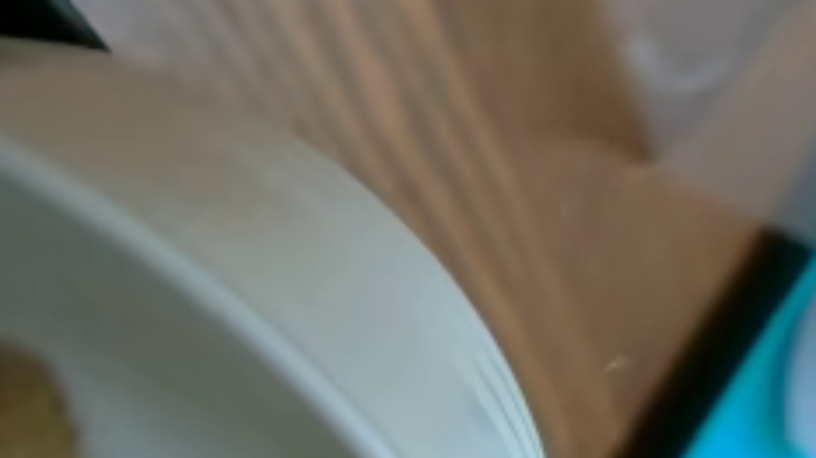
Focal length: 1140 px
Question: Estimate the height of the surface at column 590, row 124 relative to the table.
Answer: approx. 0.0 centimeters

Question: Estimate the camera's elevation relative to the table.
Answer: approx. 14.1 centimeters

